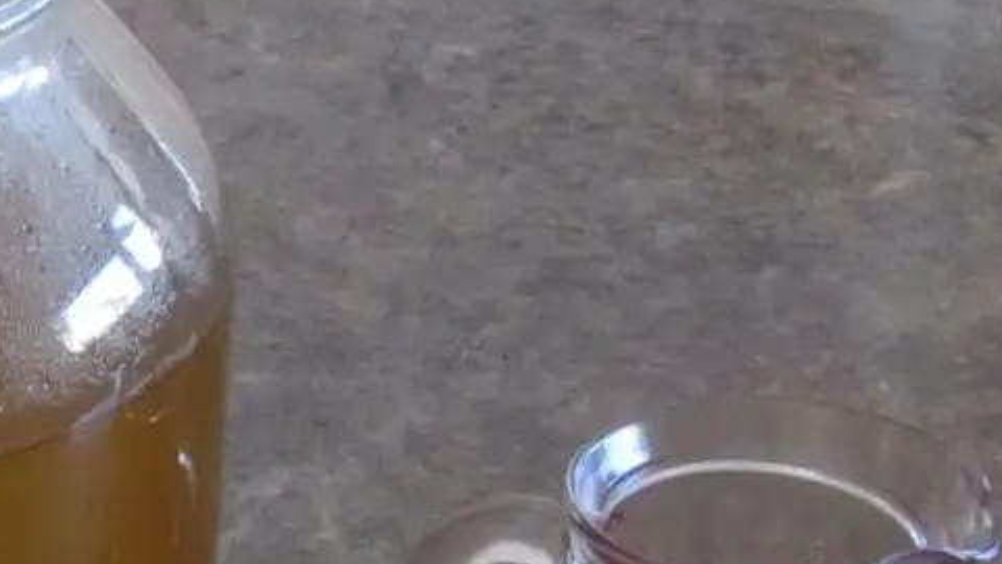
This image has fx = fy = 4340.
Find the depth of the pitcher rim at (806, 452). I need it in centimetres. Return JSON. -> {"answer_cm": 76.1}
